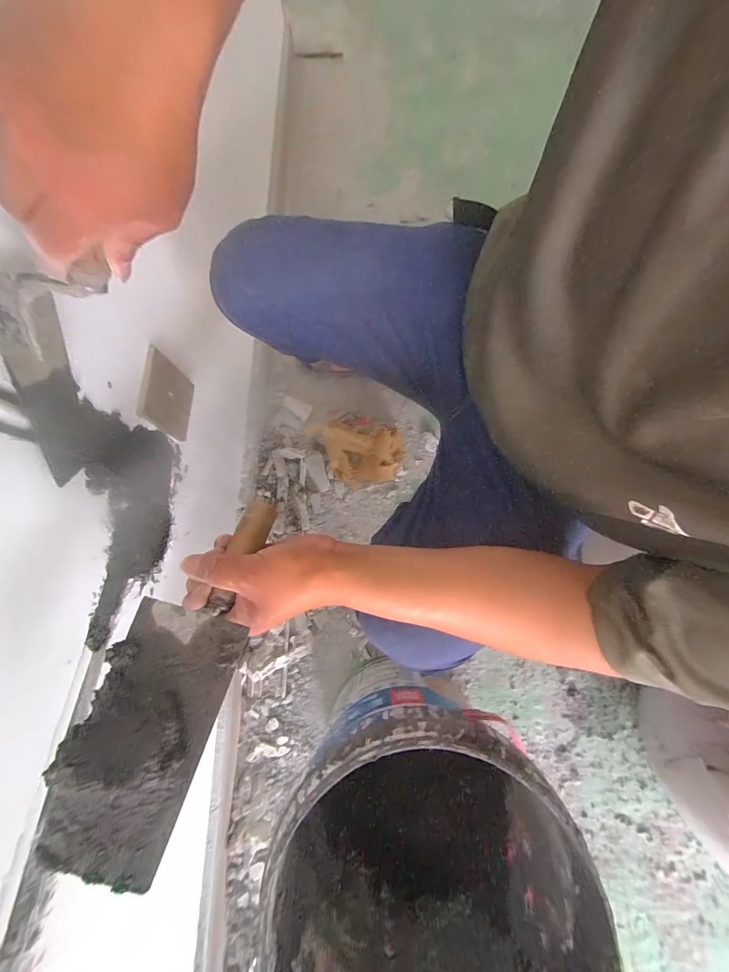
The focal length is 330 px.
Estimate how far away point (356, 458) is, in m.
0.69
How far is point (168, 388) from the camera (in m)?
0.41
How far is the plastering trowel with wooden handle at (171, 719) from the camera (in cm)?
23.3
